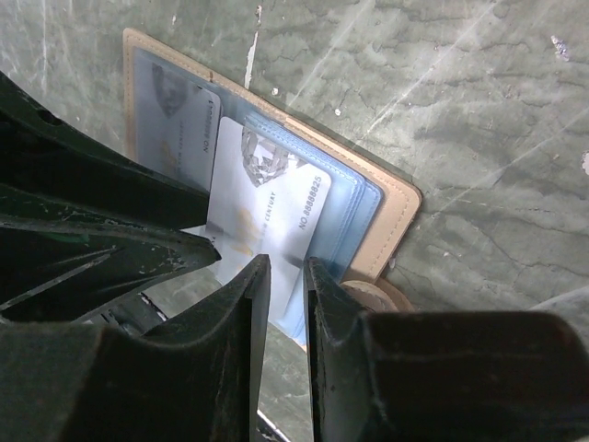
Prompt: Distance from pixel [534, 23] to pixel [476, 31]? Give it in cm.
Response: roughly 1.3 cm

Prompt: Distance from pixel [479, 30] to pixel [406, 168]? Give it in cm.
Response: roughly 4.3 cm

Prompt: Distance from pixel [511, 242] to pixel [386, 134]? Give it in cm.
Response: roughly 5.0 cm

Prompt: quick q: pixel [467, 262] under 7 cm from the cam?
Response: no

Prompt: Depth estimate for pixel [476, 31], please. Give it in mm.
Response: Maybe 94 mm.

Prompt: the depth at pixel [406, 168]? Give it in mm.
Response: Somewhere near 119 mm.

